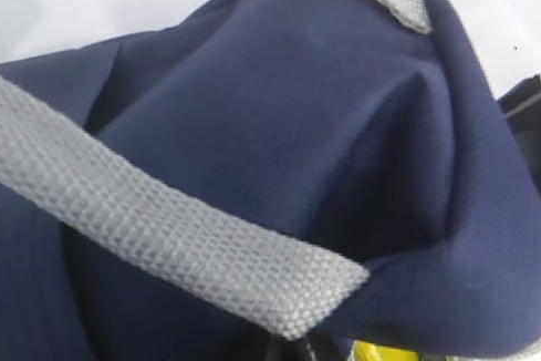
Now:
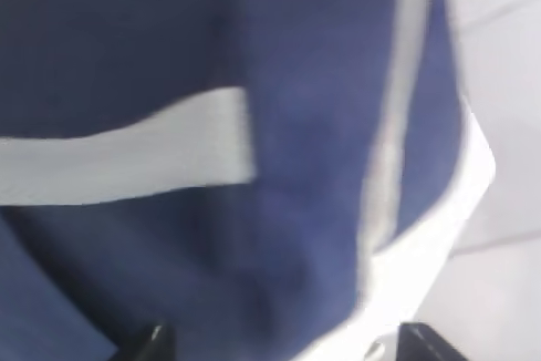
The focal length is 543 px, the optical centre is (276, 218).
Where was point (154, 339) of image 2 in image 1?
on the gripper
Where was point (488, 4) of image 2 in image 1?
out of view
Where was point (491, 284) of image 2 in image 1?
out of view
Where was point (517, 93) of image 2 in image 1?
out of view
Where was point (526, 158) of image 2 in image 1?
out of view
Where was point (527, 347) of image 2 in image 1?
out of view
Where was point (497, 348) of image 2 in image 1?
out of view
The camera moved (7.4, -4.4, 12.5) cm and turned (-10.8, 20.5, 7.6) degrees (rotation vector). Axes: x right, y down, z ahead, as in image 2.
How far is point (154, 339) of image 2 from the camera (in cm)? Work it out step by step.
Match in image 1: it moves with the camera, so can't triangulate
Depth ≈ 10.5 cm
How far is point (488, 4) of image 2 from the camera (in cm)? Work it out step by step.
Match in image 1: out of view, so can't triangulate
Depth ≈ 65.4 cm
